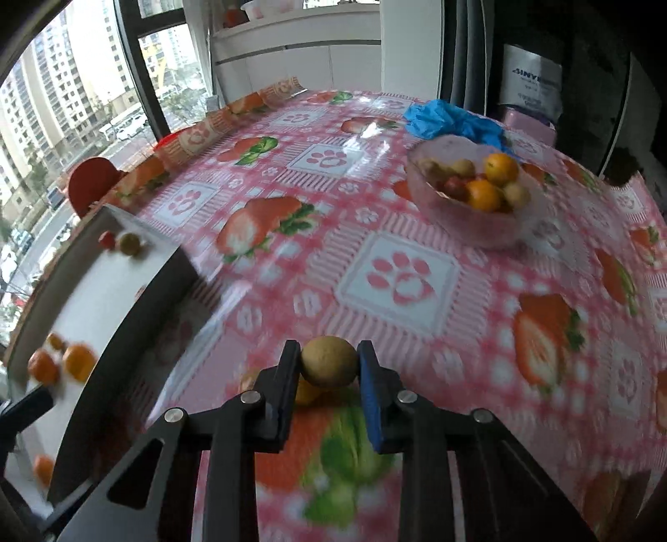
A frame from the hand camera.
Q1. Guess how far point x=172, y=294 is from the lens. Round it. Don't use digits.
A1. seventeen centimetres

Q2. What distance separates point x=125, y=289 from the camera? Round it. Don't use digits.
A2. nineteen centimetres

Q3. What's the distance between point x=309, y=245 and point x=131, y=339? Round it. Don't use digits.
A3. fifteen centimetres

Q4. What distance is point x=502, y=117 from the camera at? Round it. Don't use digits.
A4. seventy-five centimetres

